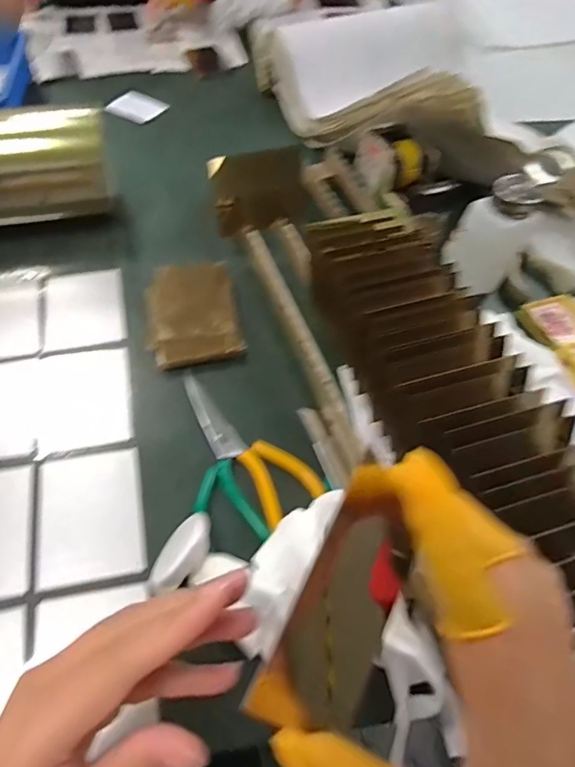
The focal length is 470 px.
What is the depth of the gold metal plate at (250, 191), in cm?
50.0
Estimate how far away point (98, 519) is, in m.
0.377
